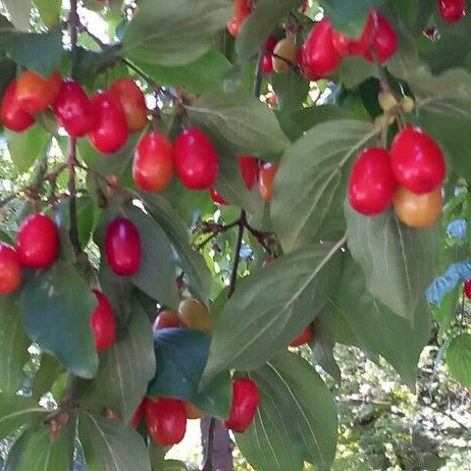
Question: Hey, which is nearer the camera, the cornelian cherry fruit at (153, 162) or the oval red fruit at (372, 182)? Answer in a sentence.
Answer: Of the cornelian cherry fruit at (153, 162) and the oval red fruit at (372, 182), the shallower in depth is the oval red fruit.

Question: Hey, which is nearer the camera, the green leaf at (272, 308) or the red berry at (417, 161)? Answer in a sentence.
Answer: Of the green leaf at (272, 308) and the red berry at (417, 161), the shallower in depth is the red berry.

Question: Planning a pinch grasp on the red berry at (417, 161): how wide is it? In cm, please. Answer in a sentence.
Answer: The true width of the red berry at (417, 161) is 1.1 cm.

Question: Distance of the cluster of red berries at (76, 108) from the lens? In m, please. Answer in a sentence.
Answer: From where the picture was taken, the cluster of red berries at (76, 108) is about 0.309 m away.

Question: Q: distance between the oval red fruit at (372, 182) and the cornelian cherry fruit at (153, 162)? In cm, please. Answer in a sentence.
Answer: Taking depth into account, the oval red fruit at (372, 182) and the cornelian cherry fruit at (153, 162) are 7.1 cm apart.

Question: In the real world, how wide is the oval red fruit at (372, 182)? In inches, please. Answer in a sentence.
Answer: Edge to edge, the oval red fruit at (372, 182) spans 0.4 in.

